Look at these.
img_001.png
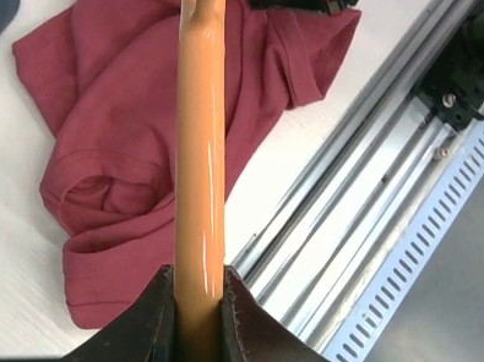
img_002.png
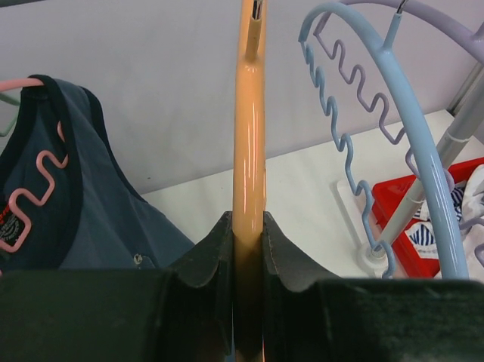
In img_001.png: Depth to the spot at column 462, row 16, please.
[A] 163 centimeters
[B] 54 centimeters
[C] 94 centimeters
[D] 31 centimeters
[B]

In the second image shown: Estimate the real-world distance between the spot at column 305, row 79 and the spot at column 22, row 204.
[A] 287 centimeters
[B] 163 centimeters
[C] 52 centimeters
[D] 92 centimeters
[C]

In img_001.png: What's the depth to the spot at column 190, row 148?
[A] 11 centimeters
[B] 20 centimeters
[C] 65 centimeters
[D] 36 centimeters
[A]

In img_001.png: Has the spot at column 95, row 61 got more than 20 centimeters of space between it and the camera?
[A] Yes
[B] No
[A]

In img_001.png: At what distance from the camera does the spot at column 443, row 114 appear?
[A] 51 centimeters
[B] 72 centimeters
[A]

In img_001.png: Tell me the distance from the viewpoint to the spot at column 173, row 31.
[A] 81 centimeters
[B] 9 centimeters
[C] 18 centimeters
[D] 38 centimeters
[D]

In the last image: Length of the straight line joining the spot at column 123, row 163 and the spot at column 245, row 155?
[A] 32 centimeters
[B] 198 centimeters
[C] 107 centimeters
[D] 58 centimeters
[D]

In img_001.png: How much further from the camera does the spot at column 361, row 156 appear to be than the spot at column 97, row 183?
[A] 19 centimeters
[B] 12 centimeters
[B]

